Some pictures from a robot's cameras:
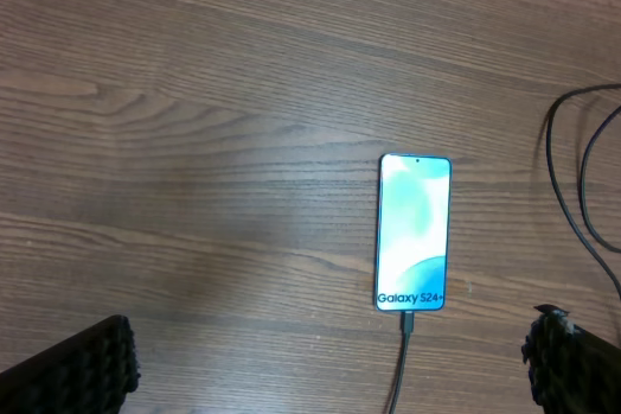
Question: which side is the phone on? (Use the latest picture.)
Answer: right

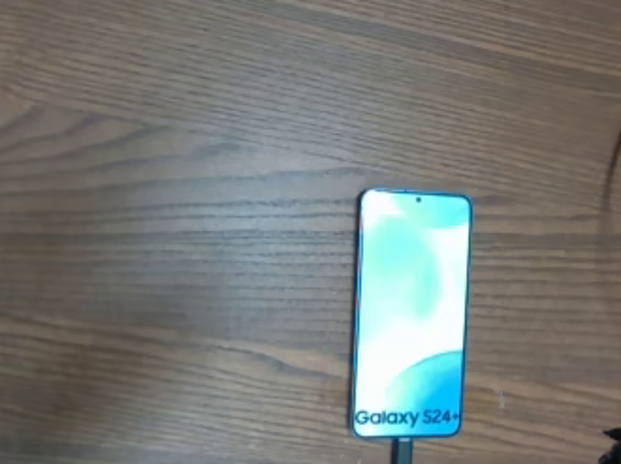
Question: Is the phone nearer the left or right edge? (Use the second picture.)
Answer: right

